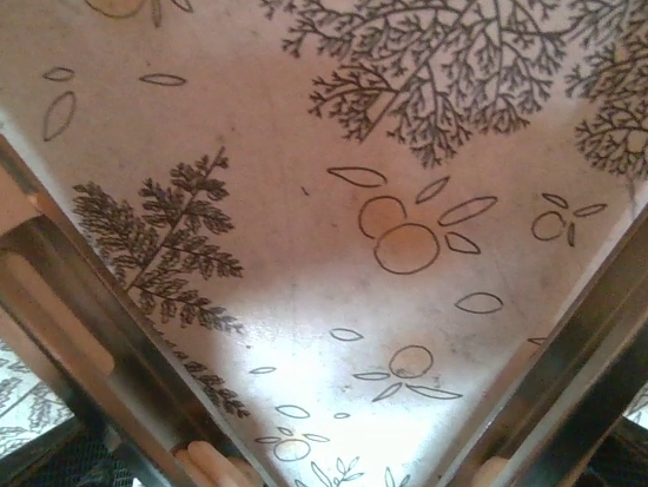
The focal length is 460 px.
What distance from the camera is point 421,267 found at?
0.266 feet

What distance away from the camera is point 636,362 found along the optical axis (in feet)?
0.21

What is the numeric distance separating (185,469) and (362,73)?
7.3cm

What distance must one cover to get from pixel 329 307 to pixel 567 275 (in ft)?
0.14

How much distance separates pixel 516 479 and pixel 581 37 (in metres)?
0.07

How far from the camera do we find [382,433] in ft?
0.32

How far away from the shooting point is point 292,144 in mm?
73

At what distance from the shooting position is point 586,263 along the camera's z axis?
0.08 meters

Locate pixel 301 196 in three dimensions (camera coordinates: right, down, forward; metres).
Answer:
(-0.004, -0.008, 0.076)

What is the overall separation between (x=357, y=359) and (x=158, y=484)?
4.2 centimetres

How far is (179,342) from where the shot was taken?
0.09 m

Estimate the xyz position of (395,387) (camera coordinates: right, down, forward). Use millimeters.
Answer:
(14, 29, 91)

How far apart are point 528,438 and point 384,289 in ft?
0.12

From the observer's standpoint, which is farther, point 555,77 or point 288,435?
point 288,435

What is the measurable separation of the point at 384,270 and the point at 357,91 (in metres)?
0.03

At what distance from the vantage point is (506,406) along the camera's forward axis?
0.295 ft

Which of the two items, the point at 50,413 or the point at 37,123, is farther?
the point at 50,413

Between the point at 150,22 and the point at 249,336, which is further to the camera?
the point at 249,336

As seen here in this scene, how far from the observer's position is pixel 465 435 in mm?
96

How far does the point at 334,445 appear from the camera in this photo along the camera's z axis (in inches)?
3.84

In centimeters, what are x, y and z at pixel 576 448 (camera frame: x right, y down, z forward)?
(4.2, 3.4, 7.5)
